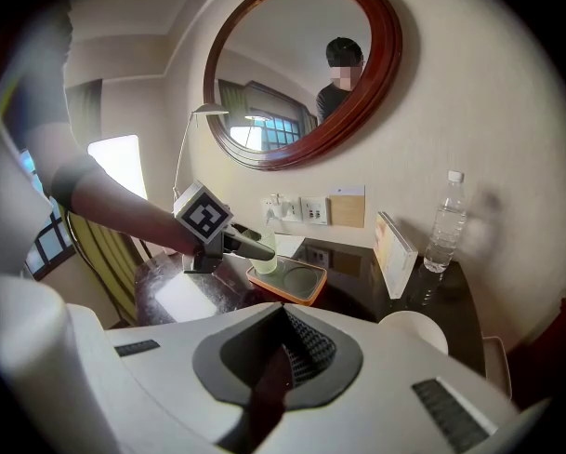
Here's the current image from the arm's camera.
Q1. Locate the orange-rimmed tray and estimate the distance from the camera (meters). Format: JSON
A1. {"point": [303, 284], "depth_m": 0.28}

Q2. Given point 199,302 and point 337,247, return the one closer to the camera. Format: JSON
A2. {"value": "point 199,302"}

